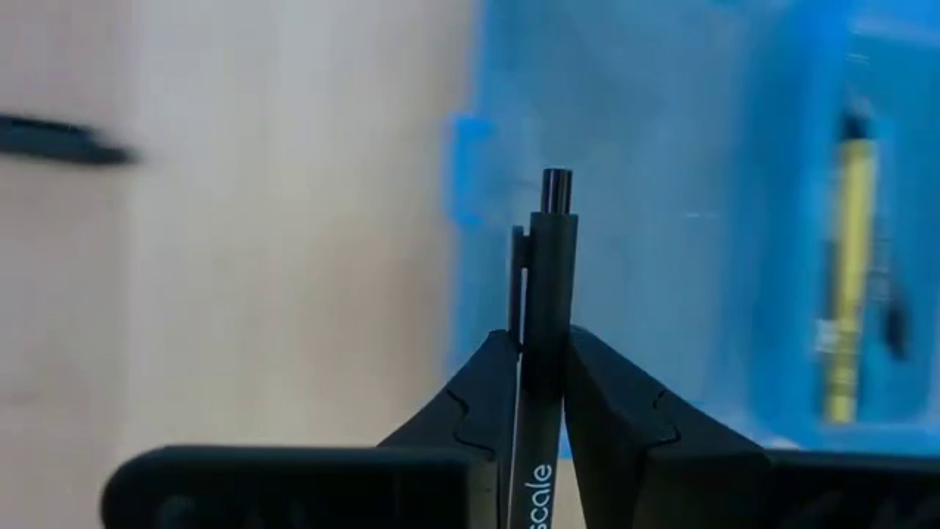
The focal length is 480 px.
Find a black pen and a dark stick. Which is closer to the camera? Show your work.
Black pen: at (542, 338), depth: about 9.2 cm
Dark stick: at (59, 140), depth: about 16.2 cm
Comparison: 9.2 < 16.2
Closer: black pen
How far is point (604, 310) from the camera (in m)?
0.21
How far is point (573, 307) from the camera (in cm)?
20.7
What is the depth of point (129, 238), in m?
0.17
